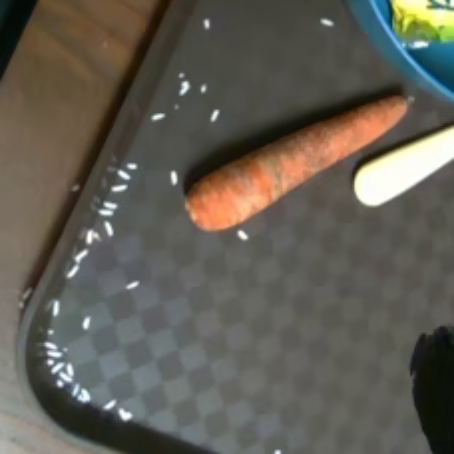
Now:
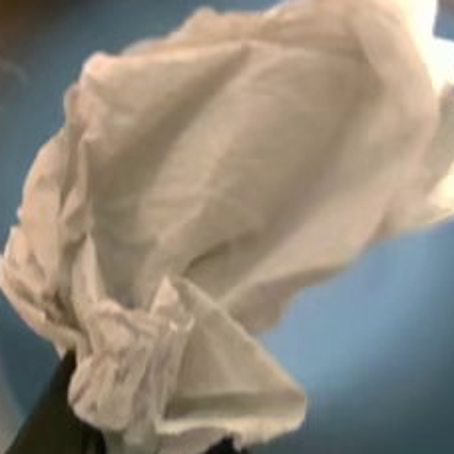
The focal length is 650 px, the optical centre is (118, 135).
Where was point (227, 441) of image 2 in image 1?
on the gripper
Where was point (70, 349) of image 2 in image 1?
on the gripper
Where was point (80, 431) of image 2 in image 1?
on the gripper
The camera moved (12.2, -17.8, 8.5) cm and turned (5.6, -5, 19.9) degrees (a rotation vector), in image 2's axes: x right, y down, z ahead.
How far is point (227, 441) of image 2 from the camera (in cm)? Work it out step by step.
Match in image 1: it moves with the camera, so can't triangulate
Depth by eye ~ 6.2 cm
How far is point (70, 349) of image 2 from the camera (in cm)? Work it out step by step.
Match in image 1: it moves with the camera, so can't triangulate
Depth by eye ~ 8.3 cm
